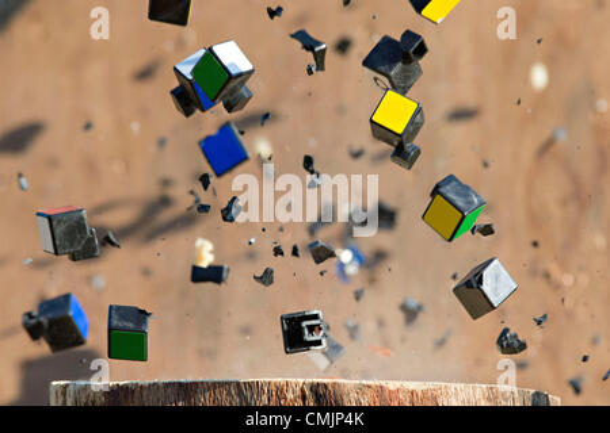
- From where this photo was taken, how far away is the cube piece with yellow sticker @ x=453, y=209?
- 45.4 centimetres
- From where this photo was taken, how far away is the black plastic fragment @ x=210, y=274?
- 47.4 centimetres
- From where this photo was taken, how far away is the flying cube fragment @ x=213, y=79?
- 44.3 centimetres
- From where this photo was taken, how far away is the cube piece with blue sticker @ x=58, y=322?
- 44.8 centimetres
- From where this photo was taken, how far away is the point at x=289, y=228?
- 48.0 centimetres
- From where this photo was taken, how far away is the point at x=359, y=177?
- 48.4 centimetres
